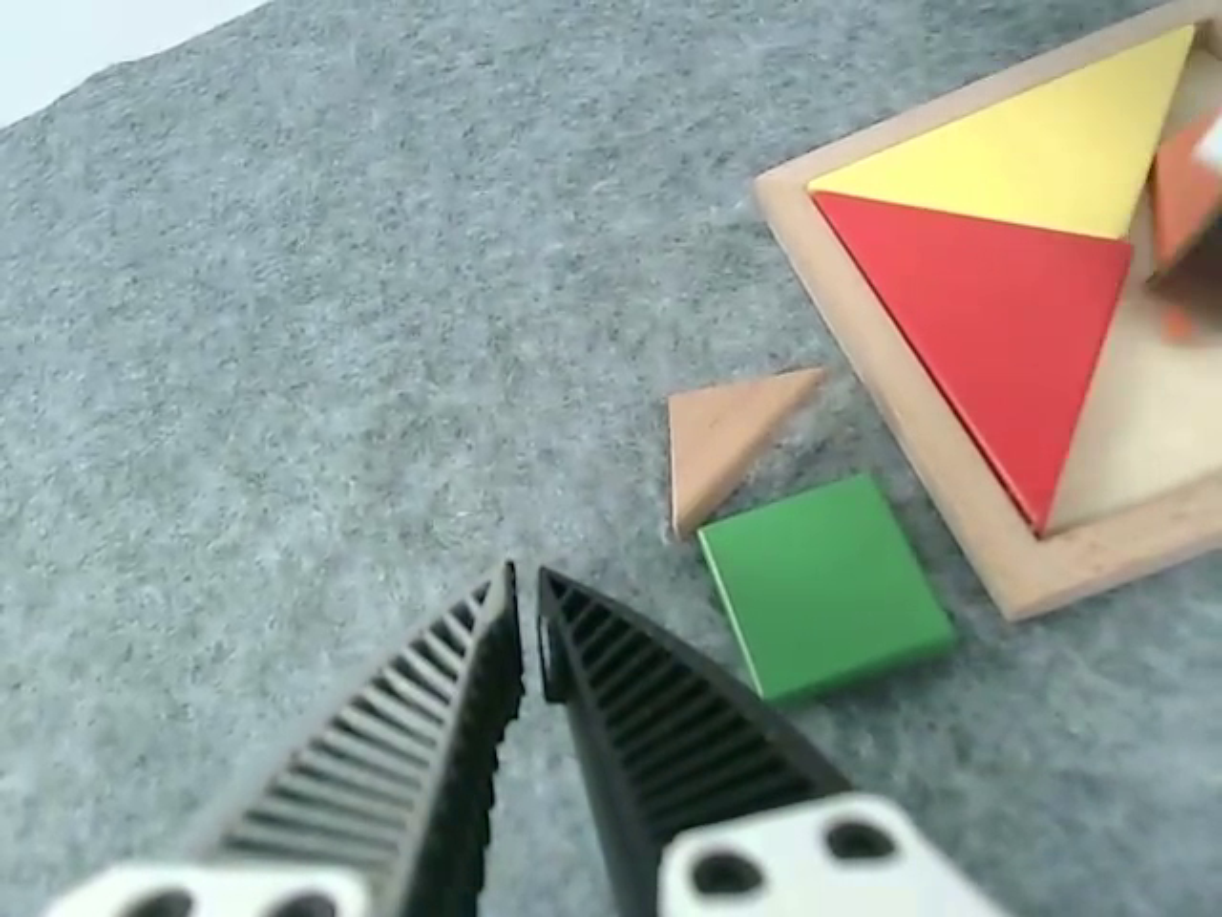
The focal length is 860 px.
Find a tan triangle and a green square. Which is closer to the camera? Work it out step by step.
Tan triangle: pixel (722, 430), depth ≈ 18.2 cm
Green square: pixel (827, 583), depth ≈ 15.8 cm
Depths: 15.8 < 18.2
Closer to the camera: green square
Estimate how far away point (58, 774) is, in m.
0.182
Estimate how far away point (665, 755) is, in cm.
8.9
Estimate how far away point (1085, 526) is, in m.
0.157
